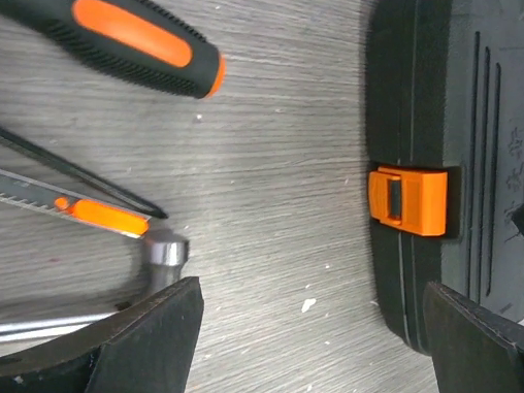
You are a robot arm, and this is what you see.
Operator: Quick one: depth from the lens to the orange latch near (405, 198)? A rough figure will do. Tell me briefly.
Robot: About 0.24 metres from the camera.
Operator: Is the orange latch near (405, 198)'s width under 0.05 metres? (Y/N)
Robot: Y
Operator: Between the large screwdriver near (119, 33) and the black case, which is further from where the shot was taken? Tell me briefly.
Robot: The black case, I'd say.
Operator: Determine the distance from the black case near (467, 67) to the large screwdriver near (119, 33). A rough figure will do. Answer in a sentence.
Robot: That's roughly 0.16 metres.
